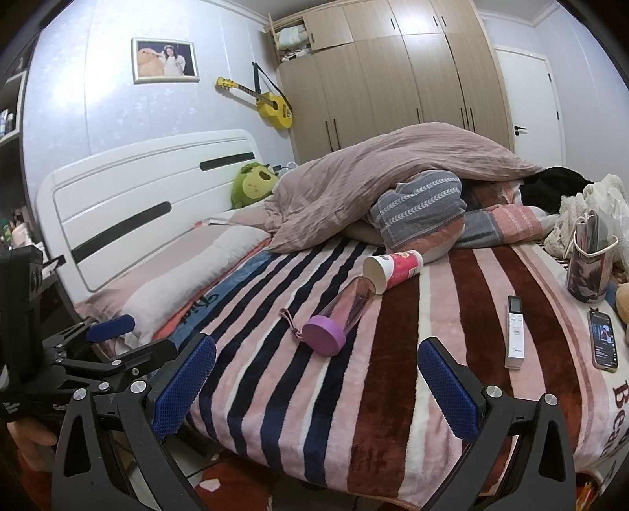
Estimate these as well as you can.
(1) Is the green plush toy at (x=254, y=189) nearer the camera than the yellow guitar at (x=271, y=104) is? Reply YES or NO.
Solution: YES
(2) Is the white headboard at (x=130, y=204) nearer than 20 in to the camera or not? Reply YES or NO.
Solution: NO
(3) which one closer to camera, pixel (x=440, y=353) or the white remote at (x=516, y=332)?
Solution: pixel (x=440, y=353)
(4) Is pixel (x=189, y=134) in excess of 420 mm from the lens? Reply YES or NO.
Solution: YES
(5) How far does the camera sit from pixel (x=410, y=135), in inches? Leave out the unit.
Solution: 26.5
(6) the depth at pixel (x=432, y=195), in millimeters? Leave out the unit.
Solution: 506
